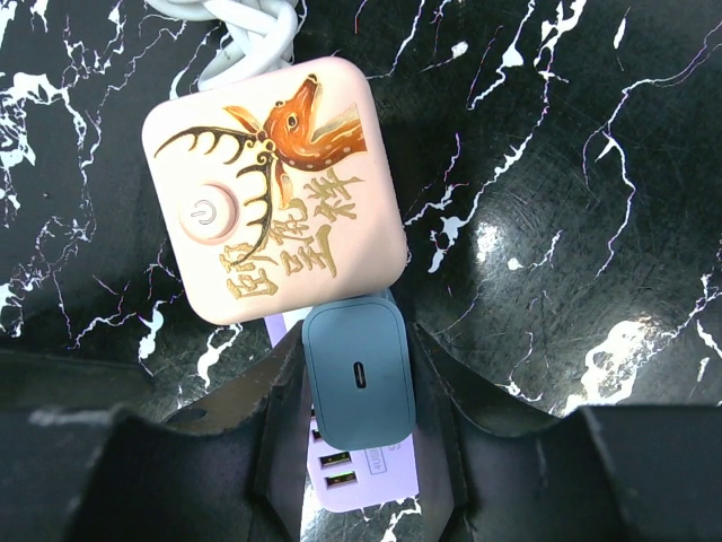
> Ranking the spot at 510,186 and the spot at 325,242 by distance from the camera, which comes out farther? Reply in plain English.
Seen from the camera, of the spot at 510,186 and the spot at 325,242 the further one is the spot at 510,186.
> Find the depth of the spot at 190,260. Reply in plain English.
The range from the camera to the spot at 190,260 is 106 mm.
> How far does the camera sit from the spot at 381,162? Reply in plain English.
The range from the camera to the spot at 381,162 is 103 mm.
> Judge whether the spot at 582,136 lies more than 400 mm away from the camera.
no
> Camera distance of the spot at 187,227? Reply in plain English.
From where the picture was taken, the spot at 187,227 is about 104 mm away.
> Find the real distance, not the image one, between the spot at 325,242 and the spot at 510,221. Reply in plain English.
The spot at 510,221 lies at a distance from the spot at 325,242 of about 110 mm.
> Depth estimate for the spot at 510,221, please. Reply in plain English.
From the viewpoint of this photo, the spot at 510,221 is 186 mm away.
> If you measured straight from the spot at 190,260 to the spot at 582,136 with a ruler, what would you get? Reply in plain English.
Measured in 3D, the distance from the spot at 190,260 to the spot at 582,136 is 155 mm.
